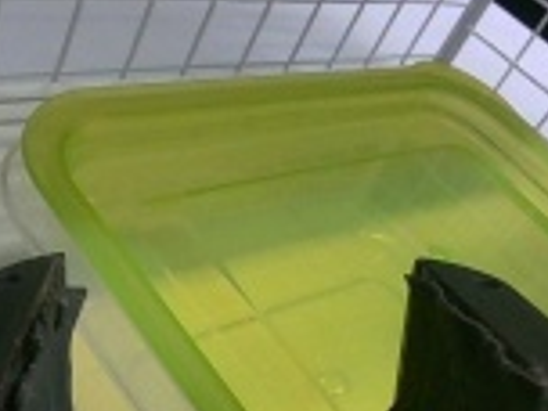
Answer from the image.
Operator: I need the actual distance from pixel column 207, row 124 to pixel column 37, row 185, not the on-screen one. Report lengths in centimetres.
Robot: 6.2 cm
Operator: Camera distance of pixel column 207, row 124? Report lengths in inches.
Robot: 7.0 in
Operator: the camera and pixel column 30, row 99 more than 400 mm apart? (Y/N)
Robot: N
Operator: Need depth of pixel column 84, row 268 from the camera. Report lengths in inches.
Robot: 4.5 in
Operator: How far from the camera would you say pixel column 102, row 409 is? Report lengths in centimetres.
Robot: 15.4 cm
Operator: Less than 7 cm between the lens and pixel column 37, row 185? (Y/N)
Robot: N
